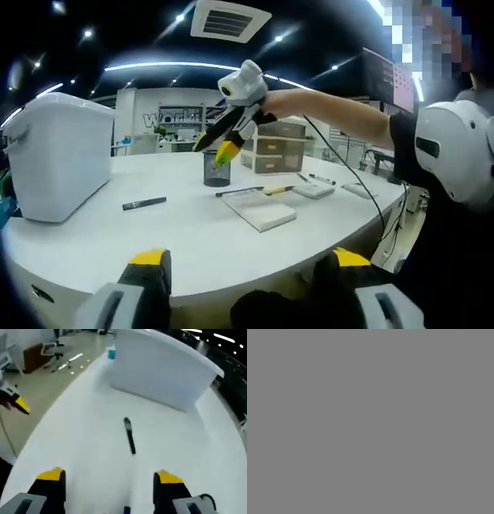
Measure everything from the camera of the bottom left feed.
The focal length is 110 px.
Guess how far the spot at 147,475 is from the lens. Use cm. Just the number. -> 23.2
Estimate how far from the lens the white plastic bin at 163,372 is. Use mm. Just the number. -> 325
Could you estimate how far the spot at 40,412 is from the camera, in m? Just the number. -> 1.150
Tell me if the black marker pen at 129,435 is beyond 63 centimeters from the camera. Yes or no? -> no
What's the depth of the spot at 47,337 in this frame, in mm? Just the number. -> 1337
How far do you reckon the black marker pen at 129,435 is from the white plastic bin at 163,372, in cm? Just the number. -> 22.6
